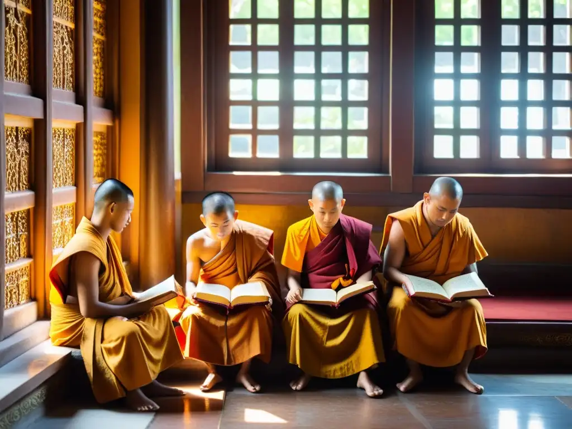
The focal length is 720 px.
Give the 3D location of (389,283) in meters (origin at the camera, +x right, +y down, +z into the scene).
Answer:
(0.72, 0.48, 4.96)

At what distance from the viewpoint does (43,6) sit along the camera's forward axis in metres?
4.16

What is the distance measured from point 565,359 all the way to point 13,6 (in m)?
4.25

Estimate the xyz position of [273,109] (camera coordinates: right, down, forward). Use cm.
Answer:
(-11, -93, 639)

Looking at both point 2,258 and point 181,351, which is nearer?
point 2,258

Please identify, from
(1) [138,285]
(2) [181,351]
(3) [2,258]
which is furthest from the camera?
(1) [138,285]

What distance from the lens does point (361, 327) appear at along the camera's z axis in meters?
4.59

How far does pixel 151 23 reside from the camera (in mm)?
5523

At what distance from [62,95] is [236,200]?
195 cm

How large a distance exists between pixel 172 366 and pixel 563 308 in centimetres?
295

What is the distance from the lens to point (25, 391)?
3.56 m

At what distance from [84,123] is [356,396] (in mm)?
2547

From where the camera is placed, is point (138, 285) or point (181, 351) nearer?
point (181, 351)

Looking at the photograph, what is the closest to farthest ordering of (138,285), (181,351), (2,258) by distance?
(2,258), (181,351), (138,285)

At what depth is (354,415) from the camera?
161 inches

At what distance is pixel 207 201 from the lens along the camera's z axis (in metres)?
4.62

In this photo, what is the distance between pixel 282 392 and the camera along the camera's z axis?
4.54m

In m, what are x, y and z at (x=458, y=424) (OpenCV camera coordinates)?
(0.95, 1.15, 3.95)

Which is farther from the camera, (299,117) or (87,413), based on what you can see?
(299,117)

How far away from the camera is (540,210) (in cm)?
619

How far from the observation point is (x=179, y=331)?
15.5ft

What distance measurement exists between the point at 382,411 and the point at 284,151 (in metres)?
2.85

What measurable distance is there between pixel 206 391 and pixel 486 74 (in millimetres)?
3715
